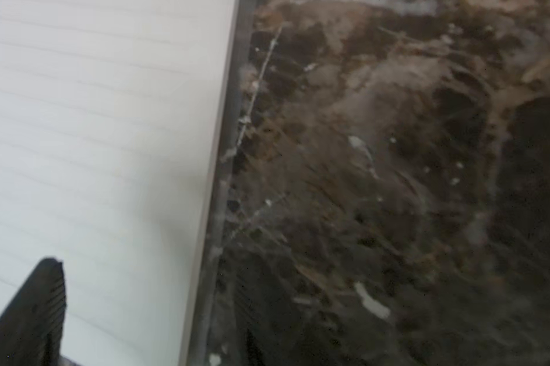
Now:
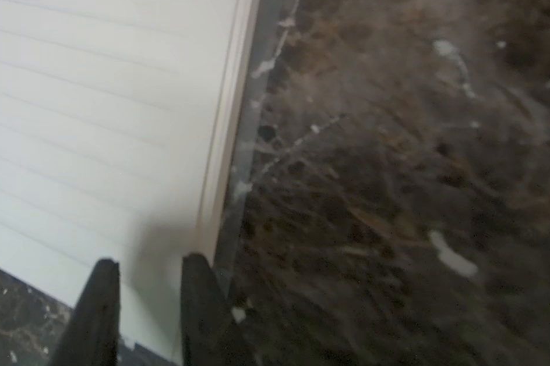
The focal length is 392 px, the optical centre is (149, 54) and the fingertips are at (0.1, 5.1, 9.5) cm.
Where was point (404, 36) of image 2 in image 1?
[328, 132]
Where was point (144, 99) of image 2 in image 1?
[140, 181]
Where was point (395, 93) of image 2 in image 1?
[324, 175]
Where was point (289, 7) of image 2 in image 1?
[246, 108]
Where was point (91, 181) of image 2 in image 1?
[95, 249]
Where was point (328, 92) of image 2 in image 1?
[277, 173]
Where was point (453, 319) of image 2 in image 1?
[376, 354]
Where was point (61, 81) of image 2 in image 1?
[70, 163]
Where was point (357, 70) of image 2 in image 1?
[296, 157]
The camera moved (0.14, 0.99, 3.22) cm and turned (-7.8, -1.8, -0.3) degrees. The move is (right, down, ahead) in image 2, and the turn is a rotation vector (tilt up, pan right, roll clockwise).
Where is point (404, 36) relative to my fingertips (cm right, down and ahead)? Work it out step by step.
In image 1: (328, 132)
Lens distortion: small
Without the rotation = (328, 132) rotated by (7.8, 1.8, 0.3) degrees = (339, 79)
Disparity in x = 339 − 404 = -65 px
Pixels from centre = 339 − 149 = 190 px
Depth = (focal length × move right − pixels from centre × move ahead) ÷ disparity = (392 × 0.14 − 190 × 3.22) ÷ (-65) = (54.88 − 611.8) ÷ (-65) = -556.92 ÷ (-65) = 8.6 cm
Right of the camera = (x − centre x) × depth ÷ focal length = (404 − 149) × 8.6 ÷ 392 = 5.6 cm
Down from the camera = (y − centre y) × depth ÷ focal length = (36 − 54) × 8.6 ÷ 392 = -0.4 cm
From the fingertips = (right, down, depth) − fingertips = (5.6, -0.4, 8.6) − (0.1, 5.1, 9.5) = (5.5, -5.5, -0.9) cm
Would the fingertips close on that exact spot? no
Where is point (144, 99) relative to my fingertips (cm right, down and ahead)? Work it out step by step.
In image 1: (140, 181)
Lens distortion: small, but non-square pixels can throw off triangulation
Depth ≈ 10.5 cm
Right of the camera = (x − centre x) × depth ÷ focal length = (144 − 149) × 10.5 ÷ 392 = -0.1 cm
Down from the camera = (y − centre y) × depth ÷ focal length = (99 − 54) × 10.5 ÷ 392 = 1.2 cm
From the fingertips = (right, down, depth) − fingertips = (-0.1, 1.2, 10.5) − (0.1, 5.1, 9.5) = (-0.2, -3.9, 1.0) cm
Would the fingertips close on that exact spot? no
